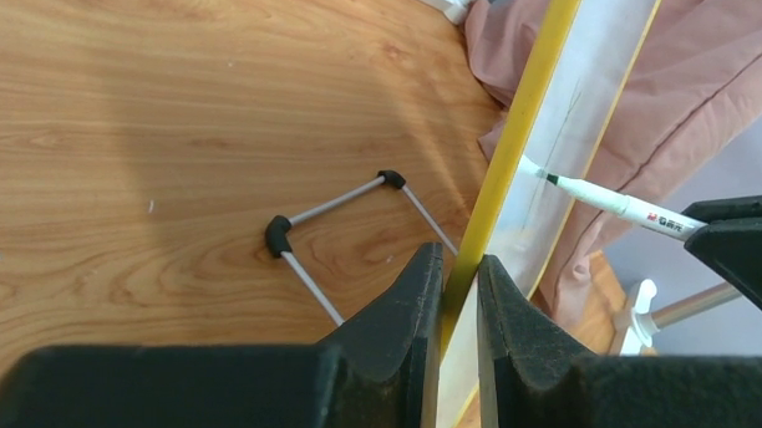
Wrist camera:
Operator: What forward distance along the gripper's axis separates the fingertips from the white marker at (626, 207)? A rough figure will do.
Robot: 2 inches
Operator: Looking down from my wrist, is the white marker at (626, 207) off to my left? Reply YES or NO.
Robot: NO
